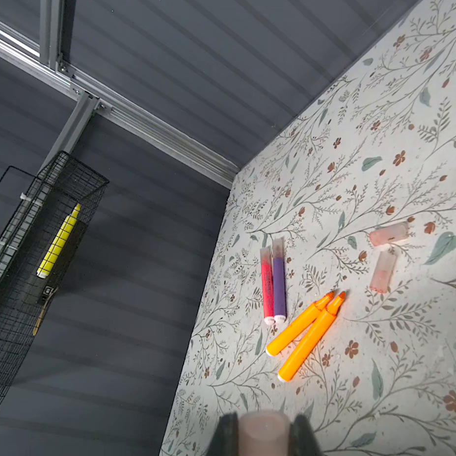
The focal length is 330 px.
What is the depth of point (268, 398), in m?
0.403
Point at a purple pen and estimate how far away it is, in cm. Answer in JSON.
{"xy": [278, 242], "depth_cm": 51.7}
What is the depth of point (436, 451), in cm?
22.6
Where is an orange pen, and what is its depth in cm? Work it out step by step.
Position in the image: (320, 325)
Opposite edges: (281, 380), (344, 292)
Span in the image = sqrt((344 - 281)^2 + (380 - 292)^2) = 108 px
Actual span: about 11.9 cm
Distance = focal length * actual span / span in the image = 330 * 11.9 / 108 = 36.4 cm
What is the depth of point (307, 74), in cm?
62.7
